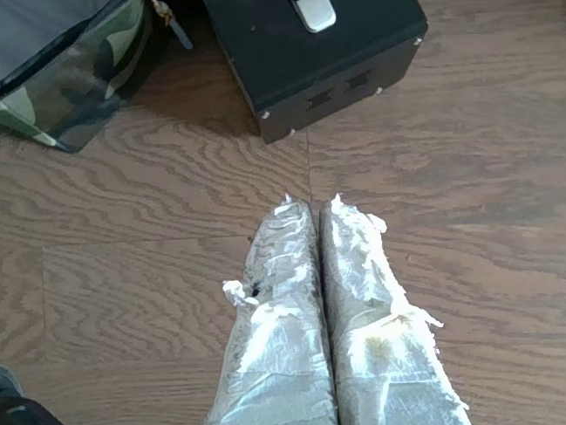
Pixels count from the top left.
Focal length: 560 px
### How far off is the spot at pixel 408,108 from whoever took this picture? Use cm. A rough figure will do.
That's 63 cm.

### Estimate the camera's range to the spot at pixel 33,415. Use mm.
Estimated at 402 mm.

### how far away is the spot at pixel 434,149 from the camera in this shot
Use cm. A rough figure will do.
It's roughly 62 cm from the lens.

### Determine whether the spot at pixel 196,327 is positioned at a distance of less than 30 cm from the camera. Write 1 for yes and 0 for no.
0

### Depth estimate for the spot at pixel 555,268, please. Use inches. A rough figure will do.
Around 24 in.

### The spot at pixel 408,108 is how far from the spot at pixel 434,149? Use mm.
The distance is about 54 mm.

